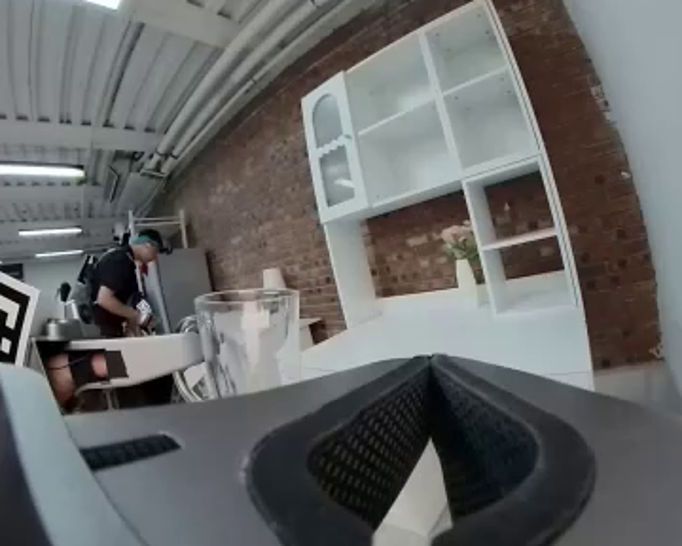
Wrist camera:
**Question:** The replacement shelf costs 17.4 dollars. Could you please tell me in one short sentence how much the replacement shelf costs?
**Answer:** The replacement shelf costs 17.4 dollars.

**Question:** Looking at this photo, what's the depth of the cup at (x=249, y=338) in mm?
**Answer:** 212 millimeters or so.

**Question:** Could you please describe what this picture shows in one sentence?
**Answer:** A wrist or gripper camera view shows a clear glass vessel near a white hutch with a vase of flowers against a brick wall, with a person in dark clothing standing in the background.

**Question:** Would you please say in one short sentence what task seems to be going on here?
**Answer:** A gripper seems to be handling a clear glass vessel.

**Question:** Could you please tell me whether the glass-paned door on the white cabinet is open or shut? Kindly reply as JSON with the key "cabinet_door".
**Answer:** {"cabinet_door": "shut"}

